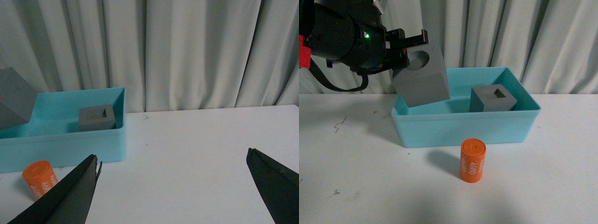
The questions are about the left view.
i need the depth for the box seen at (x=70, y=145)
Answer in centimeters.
40.5 centimeters
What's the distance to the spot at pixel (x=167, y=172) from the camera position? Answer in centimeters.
42.1 centimeters
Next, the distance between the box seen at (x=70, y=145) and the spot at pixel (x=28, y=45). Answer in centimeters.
33.2 centimeters
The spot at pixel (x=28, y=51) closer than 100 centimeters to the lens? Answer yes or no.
yes
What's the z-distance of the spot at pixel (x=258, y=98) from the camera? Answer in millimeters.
641 millimeters
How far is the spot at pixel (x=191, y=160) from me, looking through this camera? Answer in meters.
0.452 meters
